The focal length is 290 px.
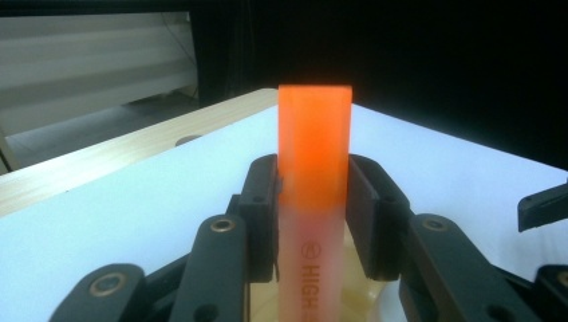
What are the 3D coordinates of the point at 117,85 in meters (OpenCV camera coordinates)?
(-0.779, -0.354, 1.348)

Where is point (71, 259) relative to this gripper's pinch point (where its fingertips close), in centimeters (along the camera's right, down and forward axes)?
(-15.8, 6.1, 8.7)

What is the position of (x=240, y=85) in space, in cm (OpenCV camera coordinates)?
(-20.7, -35.8, 137.3)

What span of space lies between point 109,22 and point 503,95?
4.652ft

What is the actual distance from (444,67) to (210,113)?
59.2cm

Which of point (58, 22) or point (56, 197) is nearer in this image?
point (56, 197)

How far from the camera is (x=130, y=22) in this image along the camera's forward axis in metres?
1.278

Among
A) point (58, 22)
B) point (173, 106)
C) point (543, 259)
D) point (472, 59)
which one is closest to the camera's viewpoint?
point (543, 259)

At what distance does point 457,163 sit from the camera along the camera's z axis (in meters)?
0.357

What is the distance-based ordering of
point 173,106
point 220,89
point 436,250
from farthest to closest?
1. point 173,106
2. point 220,89
3. point 436,250

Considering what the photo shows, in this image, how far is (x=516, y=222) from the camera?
0.901ft

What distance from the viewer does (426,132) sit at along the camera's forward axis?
423 millimetres

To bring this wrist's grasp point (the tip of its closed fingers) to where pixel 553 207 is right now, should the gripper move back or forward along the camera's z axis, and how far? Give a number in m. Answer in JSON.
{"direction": "forward", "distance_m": 0.079}

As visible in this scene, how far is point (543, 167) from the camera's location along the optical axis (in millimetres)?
369

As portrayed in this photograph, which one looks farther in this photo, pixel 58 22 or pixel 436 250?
pixel 58 22

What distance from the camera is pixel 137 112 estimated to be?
1.841m

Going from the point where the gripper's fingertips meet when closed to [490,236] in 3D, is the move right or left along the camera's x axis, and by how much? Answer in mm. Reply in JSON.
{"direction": "right", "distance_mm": 174}

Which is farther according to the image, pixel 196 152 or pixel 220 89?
pixel 220 89

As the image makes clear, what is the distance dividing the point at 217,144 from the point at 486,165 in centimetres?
33.2

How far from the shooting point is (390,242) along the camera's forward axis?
0.249 ft

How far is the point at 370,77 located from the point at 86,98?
3.898 feet

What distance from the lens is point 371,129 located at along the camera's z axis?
41.5 centimetres

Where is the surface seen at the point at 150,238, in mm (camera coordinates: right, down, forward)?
(-103, 59, 223)

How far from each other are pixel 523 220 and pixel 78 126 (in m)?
1.958

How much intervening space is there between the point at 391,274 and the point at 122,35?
1525 mm

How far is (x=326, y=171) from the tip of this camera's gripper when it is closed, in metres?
0.020

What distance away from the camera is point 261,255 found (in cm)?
7.7
